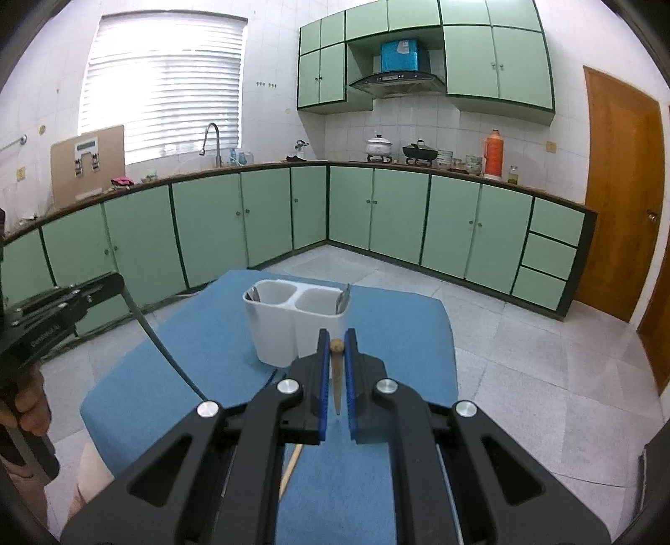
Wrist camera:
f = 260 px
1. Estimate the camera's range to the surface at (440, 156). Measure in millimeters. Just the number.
1593
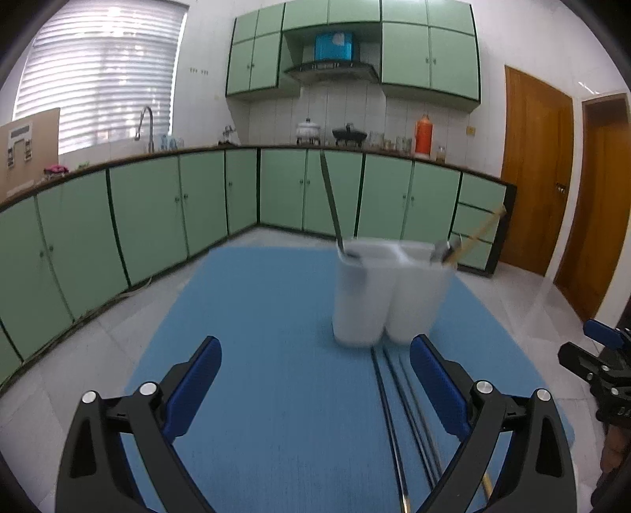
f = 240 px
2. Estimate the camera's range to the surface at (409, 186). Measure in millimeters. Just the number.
1569
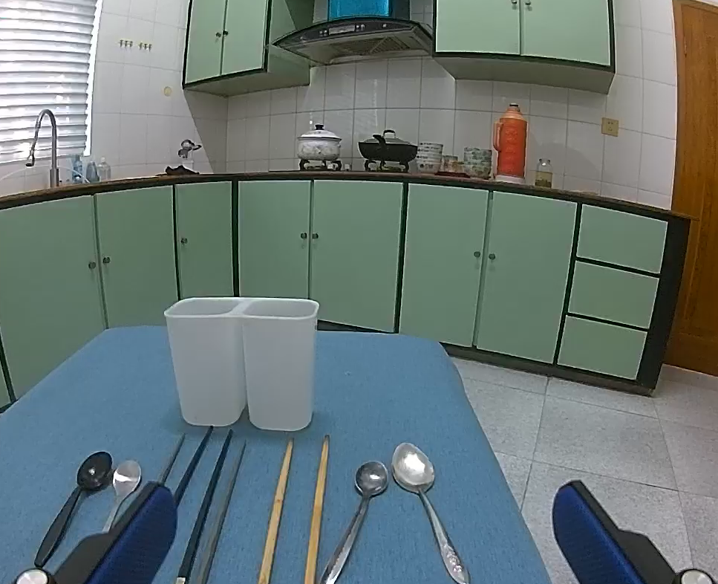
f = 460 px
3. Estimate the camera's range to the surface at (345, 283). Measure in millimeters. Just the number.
2154
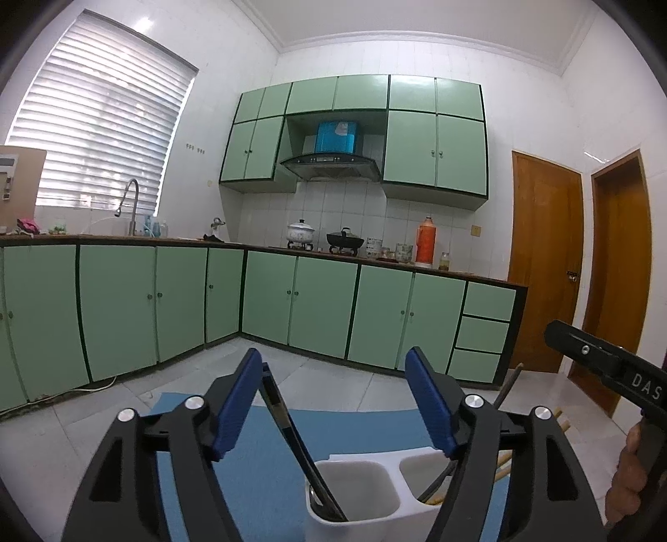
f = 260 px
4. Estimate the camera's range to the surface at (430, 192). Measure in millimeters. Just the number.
1686
